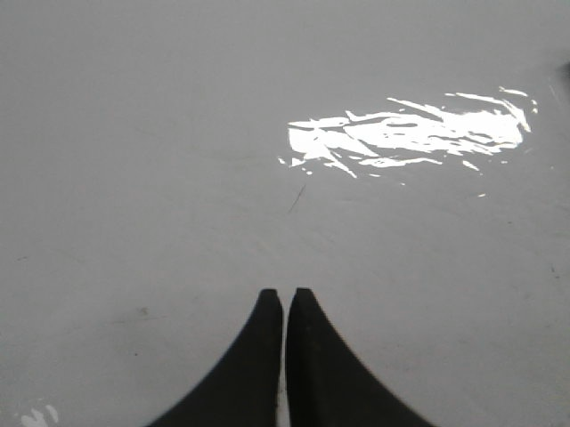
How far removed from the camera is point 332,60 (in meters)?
0.251

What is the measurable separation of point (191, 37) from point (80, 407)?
0.198 m

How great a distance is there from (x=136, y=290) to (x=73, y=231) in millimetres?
44

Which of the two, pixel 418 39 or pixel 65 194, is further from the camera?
pixel 418 39

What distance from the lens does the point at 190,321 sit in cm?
19.9

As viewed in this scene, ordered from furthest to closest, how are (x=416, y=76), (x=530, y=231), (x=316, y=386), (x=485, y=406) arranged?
(x=416, y=76)
(x=530, y=231)
(x=485, y=406)
(x=316, y=386)

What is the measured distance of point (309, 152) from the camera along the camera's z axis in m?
0.231

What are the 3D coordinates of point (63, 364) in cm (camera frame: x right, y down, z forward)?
(-9.6, 7.3, 19.3)

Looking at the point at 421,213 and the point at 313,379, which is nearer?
the point at 313,379

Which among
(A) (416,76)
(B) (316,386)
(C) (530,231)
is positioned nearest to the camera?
(B) (316,386)

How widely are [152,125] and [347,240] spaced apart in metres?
0.120

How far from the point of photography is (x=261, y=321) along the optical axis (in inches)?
3.66

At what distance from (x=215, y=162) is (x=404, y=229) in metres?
0.102

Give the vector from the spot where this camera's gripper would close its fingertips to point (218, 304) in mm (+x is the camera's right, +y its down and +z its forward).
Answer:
(-30, 17, 85)

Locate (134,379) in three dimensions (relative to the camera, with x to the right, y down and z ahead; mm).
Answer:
(-65, 79, 190)

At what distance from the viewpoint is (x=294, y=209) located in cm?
21.9

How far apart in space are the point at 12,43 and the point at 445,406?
0.297 metres

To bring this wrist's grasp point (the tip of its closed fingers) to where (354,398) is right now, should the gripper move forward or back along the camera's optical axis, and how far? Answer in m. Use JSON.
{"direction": "back", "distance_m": 0.048}

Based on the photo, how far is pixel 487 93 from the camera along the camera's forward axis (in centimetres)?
24.1

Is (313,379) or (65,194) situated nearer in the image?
(313,379)

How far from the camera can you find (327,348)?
0.084 metres

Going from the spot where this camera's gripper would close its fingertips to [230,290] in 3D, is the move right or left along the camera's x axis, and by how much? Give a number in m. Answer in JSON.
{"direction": "left", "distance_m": 0.025}

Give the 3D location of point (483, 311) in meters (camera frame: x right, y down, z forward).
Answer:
(0.089, 0.052, 0.199)

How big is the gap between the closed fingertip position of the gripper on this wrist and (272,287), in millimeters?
89

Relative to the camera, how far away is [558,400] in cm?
18.5

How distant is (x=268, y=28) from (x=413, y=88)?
92 mm

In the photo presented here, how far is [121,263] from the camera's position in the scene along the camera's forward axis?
0.686 feet
